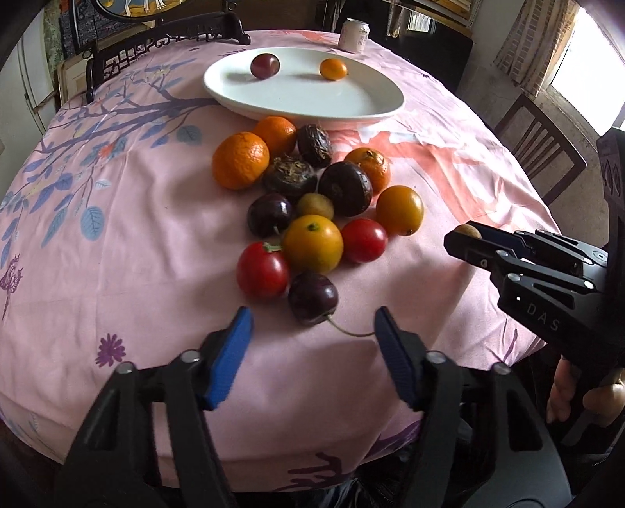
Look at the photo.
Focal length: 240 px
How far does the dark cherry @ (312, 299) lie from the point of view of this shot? Its depth is about 116 mm.
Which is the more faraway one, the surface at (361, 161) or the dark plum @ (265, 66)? That's the dark plum @ (265, 66).
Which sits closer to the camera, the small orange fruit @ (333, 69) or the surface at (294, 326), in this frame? That's the surface at (294, 326).
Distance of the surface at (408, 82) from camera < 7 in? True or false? false
